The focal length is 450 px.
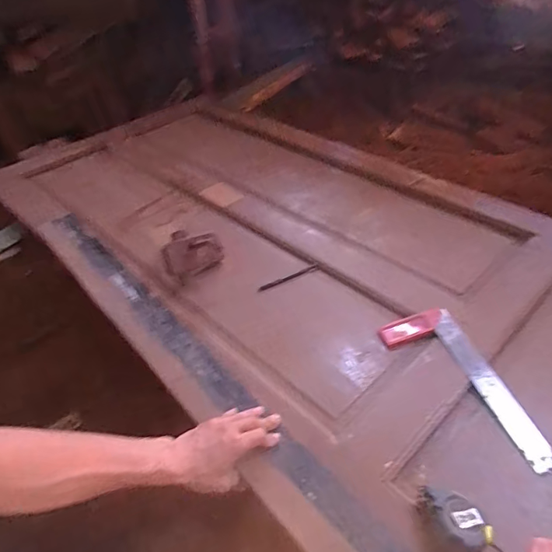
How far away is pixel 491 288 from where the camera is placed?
84.4 centimetres

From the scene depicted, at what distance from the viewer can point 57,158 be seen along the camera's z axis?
1358 millimetres

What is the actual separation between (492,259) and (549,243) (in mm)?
122

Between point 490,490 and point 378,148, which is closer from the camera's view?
point 490,490

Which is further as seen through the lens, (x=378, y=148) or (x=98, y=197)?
(x=378, y=148)

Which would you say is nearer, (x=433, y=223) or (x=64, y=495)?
(x=64, y=495)

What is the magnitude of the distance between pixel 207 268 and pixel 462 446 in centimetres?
57.3

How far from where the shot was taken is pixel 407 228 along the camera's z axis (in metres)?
1.038

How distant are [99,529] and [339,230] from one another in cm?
107.1

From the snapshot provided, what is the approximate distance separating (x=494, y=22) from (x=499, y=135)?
485 mm

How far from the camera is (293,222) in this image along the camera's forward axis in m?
1.049

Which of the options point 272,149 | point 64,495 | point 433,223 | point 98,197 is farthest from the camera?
point 272,149

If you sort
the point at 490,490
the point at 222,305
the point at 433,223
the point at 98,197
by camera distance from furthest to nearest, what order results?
the point at 98,197 > the point at 433,223 > the point at 222,305 > the point at 490,490

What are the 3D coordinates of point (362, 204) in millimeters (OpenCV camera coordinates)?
(213, -174, 1101)

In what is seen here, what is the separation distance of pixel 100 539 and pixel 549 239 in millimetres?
1377

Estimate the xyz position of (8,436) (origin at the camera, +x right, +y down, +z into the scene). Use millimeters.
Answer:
(-234, 140, 401)

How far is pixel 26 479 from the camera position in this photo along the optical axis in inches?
15.54

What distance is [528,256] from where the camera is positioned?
0.905 metres

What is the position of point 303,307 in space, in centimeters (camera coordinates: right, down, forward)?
(5.3, 6.0, 85.9)

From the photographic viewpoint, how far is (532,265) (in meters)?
0.880

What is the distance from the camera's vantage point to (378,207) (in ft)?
3.614

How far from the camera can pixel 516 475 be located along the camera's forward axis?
591 millimetres

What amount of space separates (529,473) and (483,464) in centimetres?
5.8
